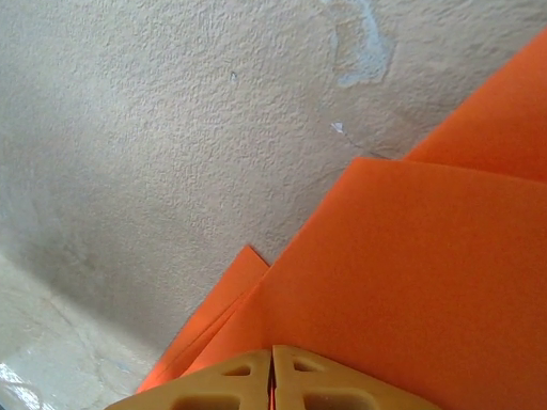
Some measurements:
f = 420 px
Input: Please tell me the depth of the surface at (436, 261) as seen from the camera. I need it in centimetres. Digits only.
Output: 5.9
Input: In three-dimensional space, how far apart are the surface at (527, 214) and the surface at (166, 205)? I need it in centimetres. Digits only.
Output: 7.1
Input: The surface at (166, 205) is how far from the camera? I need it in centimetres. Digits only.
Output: 9.5
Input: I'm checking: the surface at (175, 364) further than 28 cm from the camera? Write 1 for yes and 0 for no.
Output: 0
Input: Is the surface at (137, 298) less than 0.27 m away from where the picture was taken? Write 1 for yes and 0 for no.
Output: 1
